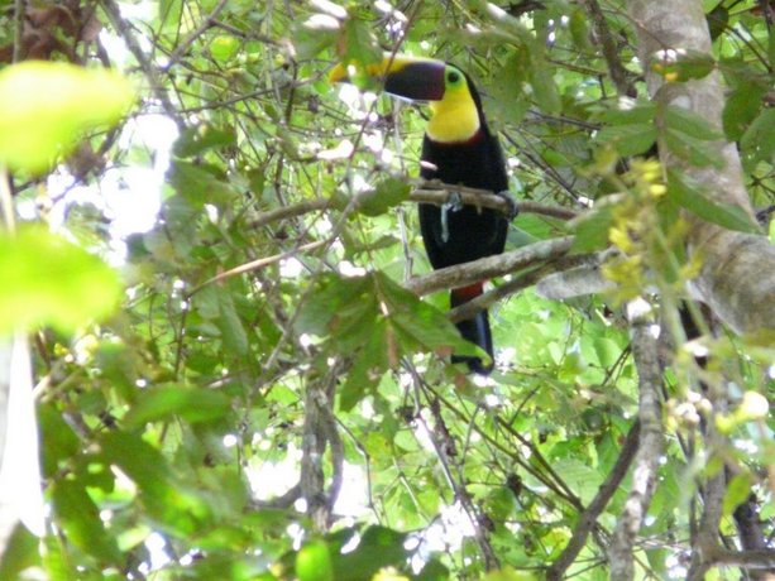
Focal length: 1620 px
In this image, is the tree branch at (422, 197) narrower than 0.015 meters? Answer: no
Camera-to-green leaf at (156, 484) range? Answer: roughly 1.69 meters
